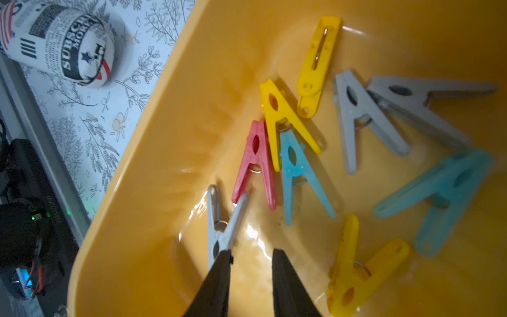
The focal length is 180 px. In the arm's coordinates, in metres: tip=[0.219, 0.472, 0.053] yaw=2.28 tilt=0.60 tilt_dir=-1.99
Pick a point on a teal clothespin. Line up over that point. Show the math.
Teal clothespin: pixel (451, 183)
Going straight down, the gripper lands at: (264, 238)
Gap right in the picture ~ 0.099 m
Gap up in the picture ~ 0.039 m
Picture right, in the arm's axes = (cos(yaw), sin(yaw)) = (cos(2.28), sin(2.28)) = (-0.651, 0.759)
Picture up, in the arm's axes = (-sin(yaw), cos(yaw)) = (-0.759, -0.651)
Move = gap right * picture right + gap up * picture up = 0.099 * (-0.651, 0.759) + 0.039 * (-0.759, -0.651) = (-0.094, 0.050) m
Target = tip + move = (0.219, 0.472) + (-0.094, 0.050) = (0.125, 0.522) m
Length of the move = sqrt((-0.094)**2 + 0.050**2) = 0.106 m
Lined up before the move (within 0.02 m)? 0.106 >= 0.02, so no
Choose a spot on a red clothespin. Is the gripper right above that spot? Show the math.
Red clothespin: pixel (256, 155)
Going straight down, the gripper lands at: (264, 238)
Gap right in the picture ~ -0.003 m
Gap up in the picture ~ 0.054 m
Picture right, in the arm's axes = (cos(yaw), sin(yaw)) = (cos(2.28), sin(2.28)) = (-0.651, 0.759)
Picture up, in the arm's axes = (-sin(yaw), cos(yaw)) = (-0.759, -0.651)
Move = gap right * picture right + gap up * picture up = -0.003 * (-0.651, 0.759) + 0.054 * (-0.759, -0.651) = (-0.039, -0.037) m
Target = tip + move = (0.219, 0.472) + (-0.039, -0.037) = (0.180, 0.435) m
Length of the move = sqrt((-0.039)**2 + (-0.037)**2) = 0.054 m
Lined up (within 0.02 m)? 0.054 >= 0.02, so no
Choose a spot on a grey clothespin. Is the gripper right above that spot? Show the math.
Grey clothespin: pixel (356, 106)
Going straight down, the gripper lands at: (264, 238)
Gap right in the picture ~ 0.058 m
Gap up in the picture ~ 0.080 m
Picture right, in the arm's axes = (cos(yaw), sin(yaw)) = (cos(2.28), sin(2.28)) = (-0.651, 0.759)
Picture up, in the arm's axes = (-sin(yaw), cos(yaw)) = (-0.759, -0.651)
Move = gap right * picture right + gap up * picture up = 0.058 * (-0.651, 0.759) + 0.080 * (-0.759, -0.651) = (-0.098, -0.008) m
Target = tip + move = (0.219, 0.472) + (-0.098, -0.008) = (0.121, 0.464) m
Length of the move = sqrt((-0.098)**2 + (-0.008)**2) = 0.098 m
Lined up (within 0.02 m)? 0.098 >= 0.02, so no
